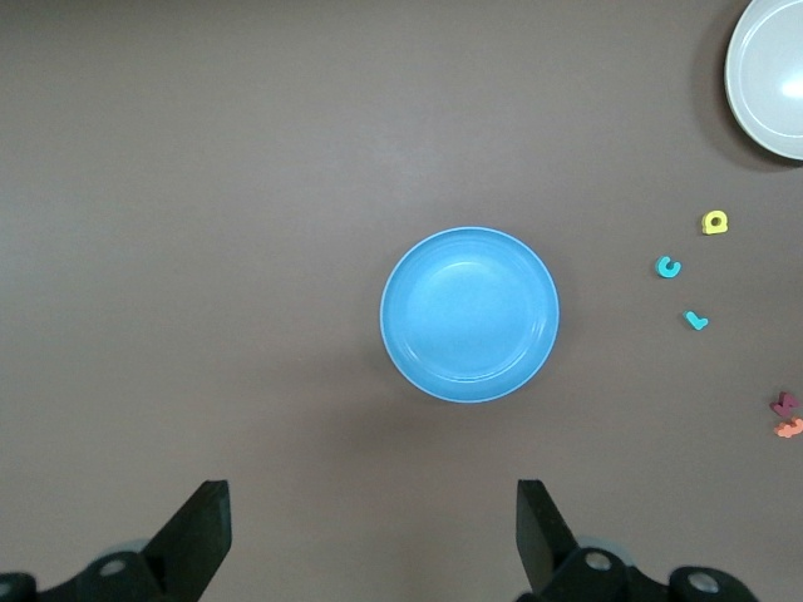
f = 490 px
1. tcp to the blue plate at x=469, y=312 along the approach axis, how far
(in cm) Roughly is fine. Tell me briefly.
The blue plate: 39 cm.
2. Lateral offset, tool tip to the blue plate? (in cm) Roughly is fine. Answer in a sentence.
I'd say 8 cm to the right.
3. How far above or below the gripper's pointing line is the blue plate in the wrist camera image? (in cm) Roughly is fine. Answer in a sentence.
Nudge it 2 cm up.
